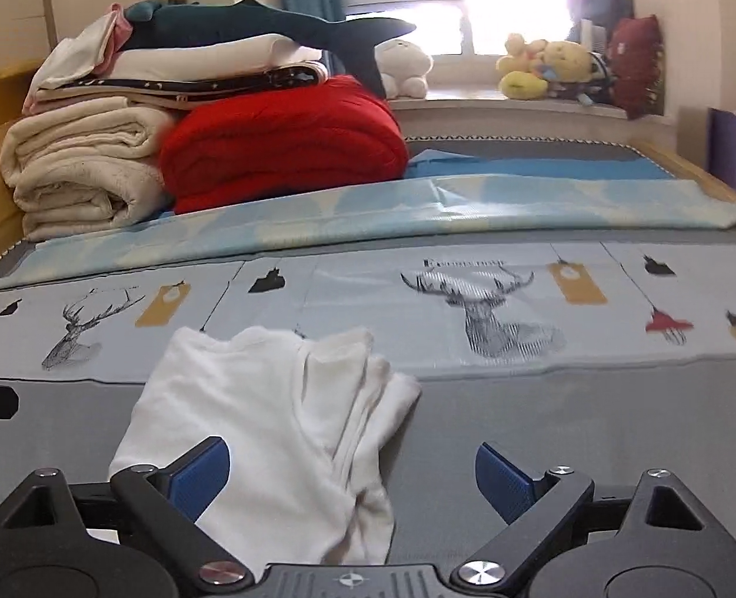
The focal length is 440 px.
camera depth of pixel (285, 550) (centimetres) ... 25.4
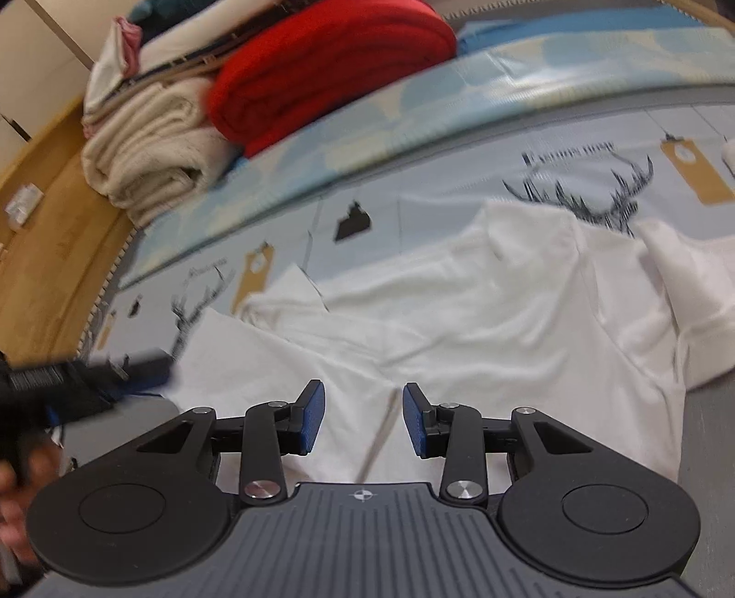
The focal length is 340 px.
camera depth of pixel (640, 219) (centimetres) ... 24.6
